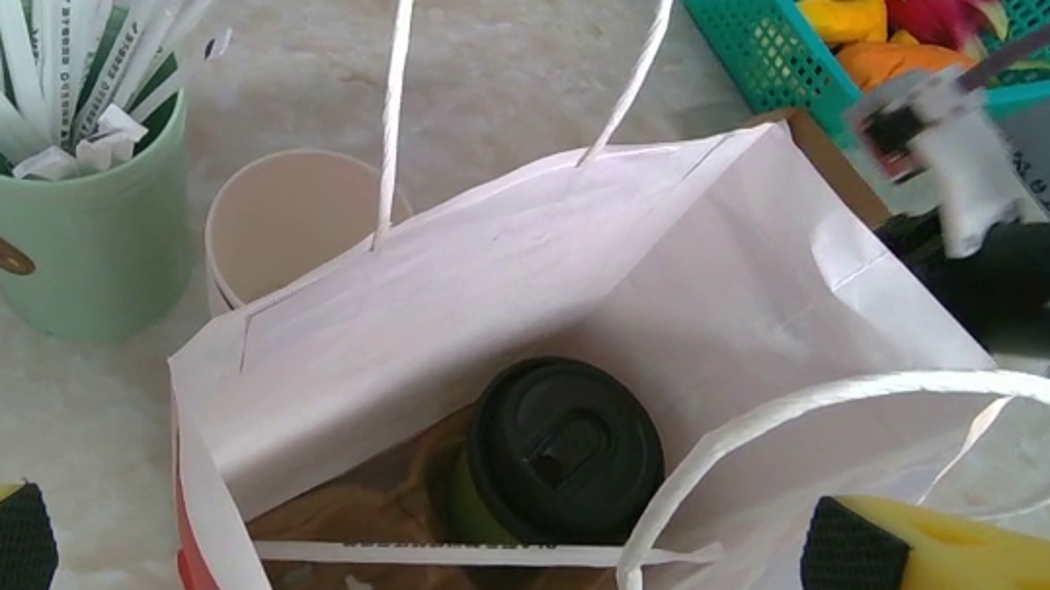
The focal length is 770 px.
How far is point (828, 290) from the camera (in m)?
0.25
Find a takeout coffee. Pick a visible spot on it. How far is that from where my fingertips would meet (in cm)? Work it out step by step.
Where the fingertips would meet: at (428, 529), depth ≈ 9.4 cm
Takeout coffee: at (563, 454), depth ≈ 32.3 cm
Ahead = object depth - fingertip depth = 32.3 - 9.4 = 22.9 cm
Right of the fingertips ≈ 5.8 cm
Down from the fingertips ≈ 5.2 cm
Total distance = sqrt(ahead^2 + right^2 + down^2) = sqrt(22.9^2 + 5.8^2 + 5.2^2) = 24.2 cm
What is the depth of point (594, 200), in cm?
24.8
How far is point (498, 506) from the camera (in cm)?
31.6
